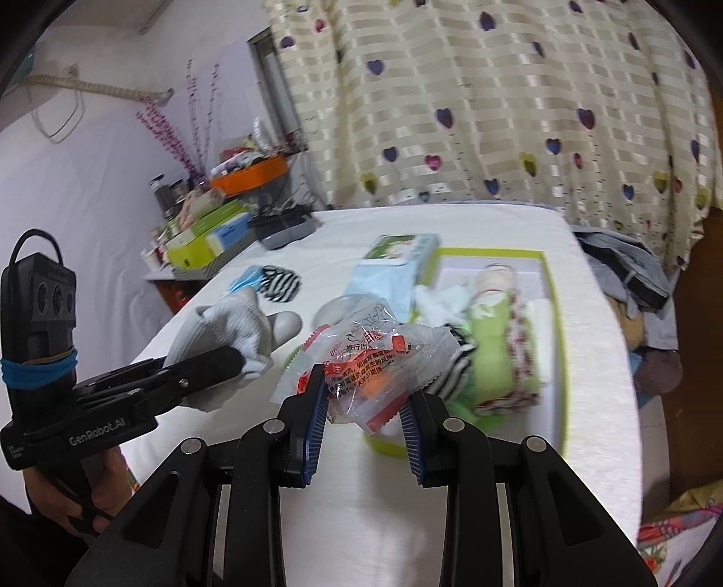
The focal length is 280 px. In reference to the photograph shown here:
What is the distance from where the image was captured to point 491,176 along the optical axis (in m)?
0.627

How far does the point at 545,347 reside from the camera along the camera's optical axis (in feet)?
0.666

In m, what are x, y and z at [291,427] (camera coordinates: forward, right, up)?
(0.078, -0.021, -0.038)

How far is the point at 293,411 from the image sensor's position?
86 millimetres

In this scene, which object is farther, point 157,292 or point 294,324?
point 157,292

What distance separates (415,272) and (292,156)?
0.861 meters

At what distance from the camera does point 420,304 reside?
27.4 centimetres

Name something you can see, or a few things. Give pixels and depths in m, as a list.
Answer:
- rolled green cloth (493, 357): 0.201 m
- glove (235, 325): 0.141 m

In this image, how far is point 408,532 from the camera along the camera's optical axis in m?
0.146

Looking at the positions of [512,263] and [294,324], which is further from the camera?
[512,263]

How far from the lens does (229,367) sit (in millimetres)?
139

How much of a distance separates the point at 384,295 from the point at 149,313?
1271mm

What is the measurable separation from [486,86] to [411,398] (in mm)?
770

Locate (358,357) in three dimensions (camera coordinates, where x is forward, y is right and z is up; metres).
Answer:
(0.112, -0.001, -0.022)

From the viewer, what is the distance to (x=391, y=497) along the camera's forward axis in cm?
17.3

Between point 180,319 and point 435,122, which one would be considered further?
point 435,122

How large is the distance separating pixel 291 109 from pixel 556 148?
0.923m

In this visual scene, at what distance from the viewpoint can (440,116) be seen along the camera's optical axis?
0.625m
